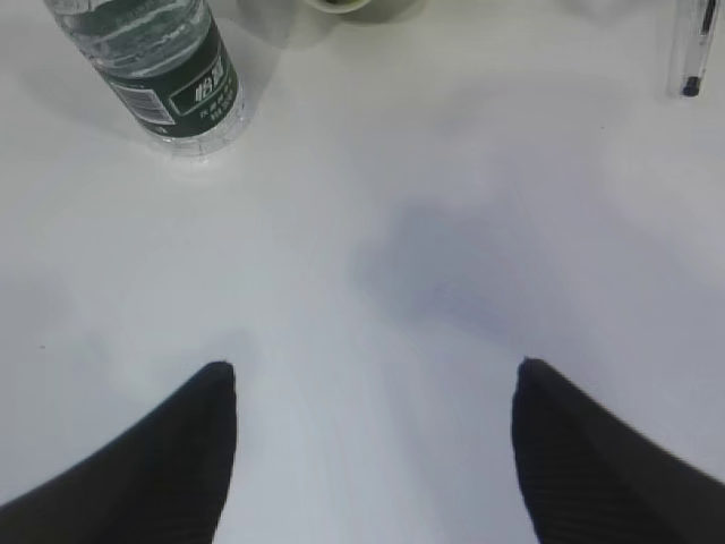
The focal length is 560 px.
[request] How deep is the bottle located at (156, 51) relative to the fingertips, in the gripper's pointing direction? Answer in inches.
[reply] around 5.7 inches
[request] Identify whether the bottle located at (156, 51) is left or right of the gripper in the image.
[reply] left
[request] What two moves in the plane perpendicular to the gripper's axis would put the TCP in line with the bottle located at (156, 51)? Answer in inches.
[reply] left 3.5 inches, up 2.7 inches
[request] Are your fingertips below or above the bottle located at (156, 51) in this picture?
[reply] below
